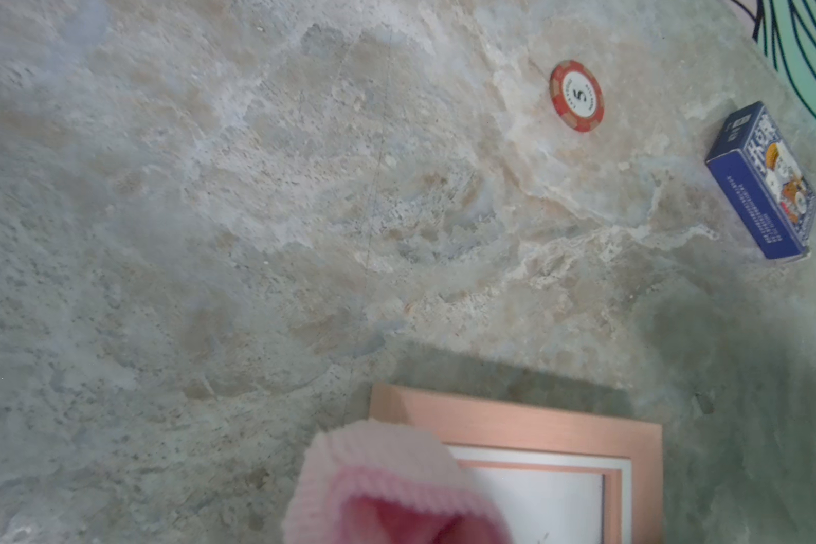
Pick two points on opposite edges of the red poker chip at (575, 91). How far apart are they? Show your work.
Real span ≈ 4.1 cm
Endpoints: (565, 60), (588, 131)
Span in the image = √((588 − 565)² + (131 − 60)²) = 75 px
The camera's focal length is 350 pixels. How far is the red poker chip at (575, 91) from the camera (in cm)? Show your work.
Distance from the camera = focal length × real span / span in the image = 350 × 4.1 / 75 = 19.1 cm
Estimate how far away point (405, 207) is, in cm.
15.3
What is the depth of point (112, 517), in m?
0.103
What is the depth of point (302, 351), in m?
0.129
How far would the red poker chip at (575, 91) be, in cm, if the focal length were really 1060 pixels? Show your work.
Distance from the camera = focal length × real span / span in the image = 1060 × 4.1 / 75 = 57.9 cm
